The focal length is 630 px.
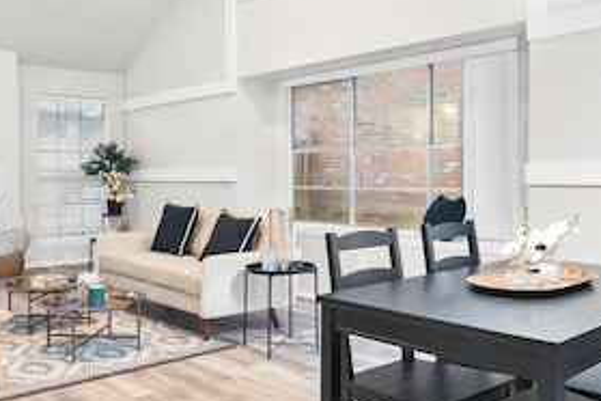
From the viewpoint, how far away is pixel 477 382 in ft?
6.87

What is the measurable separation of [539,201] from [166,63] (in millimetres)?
4854

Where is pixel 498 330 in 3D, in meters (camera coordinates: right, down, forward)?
(0.49, 0.32, 1.54)

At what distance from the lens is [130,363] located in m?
3.90

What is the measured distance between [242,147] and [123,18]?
7.59ft

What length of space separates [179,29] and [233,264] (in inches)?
142

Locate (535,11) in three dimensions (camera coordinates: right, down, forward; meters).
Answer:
(1.47, -1.18, 3.84)

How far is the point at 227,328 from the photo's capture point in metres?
4.79

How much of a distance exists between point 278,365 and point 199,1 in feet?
14.4

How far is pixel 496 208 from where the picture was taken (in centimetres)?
452

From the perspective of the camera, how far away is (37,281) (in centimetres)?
438

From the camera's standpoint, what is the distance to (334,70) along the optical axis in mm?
5635

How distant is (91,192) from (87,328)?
3909 millimetres

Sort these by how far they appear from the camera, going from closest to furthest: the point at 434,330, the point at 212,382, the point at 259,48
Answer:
the point at 434,330
the point at 212,382
the point at 259,48

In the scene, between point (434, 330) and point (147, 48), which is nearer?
point (434, 330)

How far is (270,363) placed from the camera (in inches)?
154

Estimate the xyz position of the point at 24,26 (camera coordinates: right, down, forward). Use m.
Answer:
(-3.01, -1.91, 6.96)

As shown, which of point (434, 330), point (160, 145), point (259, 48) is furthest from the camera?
point (160, 145)

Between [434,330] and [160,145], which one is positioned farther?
[160,145]

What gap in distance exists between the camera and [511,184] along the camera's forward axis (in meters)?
4.43

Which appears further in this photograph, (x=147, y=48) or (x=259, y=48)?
(x=147, y=48)

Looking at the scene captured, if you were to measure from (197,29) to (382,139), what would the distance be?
2.66 m

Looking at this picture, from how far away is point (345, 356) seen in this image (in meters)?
2.11
